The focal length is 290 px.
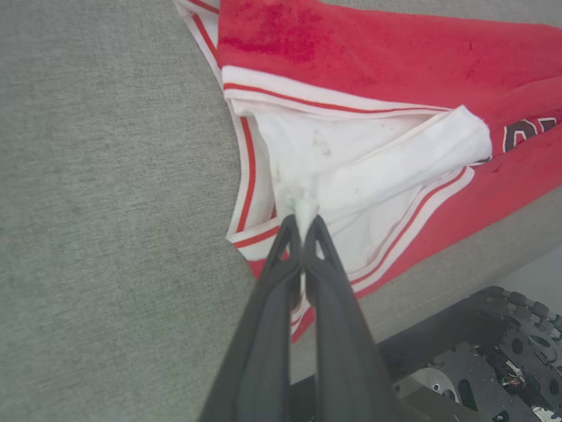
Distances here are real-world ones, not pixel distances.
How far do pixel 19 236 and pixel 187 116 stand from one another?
0.315 ft

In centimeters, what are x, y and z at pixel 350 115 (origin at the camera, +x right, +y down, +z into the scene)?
(4.3, -5.9, 17.2)

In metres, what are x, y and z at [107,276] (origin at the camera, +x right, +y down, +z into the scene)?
(-0.083, 0.031, 0.148)

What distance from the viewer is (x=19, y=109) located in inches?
5.77

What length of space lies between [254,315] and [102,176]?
12.4 cm

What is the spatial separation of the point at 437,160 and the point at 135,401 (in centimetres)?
20.8

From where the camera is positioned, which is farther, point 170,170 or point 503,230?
point 503,230

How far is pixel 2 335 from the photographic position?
13.9 centimetres

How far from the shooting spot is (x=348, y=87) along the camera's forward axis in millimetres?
176

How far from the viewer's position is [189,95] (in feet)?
0.533

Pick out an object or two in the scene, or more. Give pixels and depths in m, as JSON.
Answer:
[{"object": "garment", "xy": [408, 58], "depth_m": 0.191}]

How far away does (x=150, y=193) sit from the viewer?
0.506 feet

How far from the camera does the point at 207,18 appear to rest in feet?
0.559

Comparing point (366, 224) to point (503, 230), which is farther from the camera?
point (503, 230)

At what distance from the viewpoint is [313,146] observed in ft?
0.511

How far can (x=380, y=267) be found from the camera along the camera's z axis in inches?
6.84

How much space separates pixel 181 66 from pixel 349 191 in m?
0.116
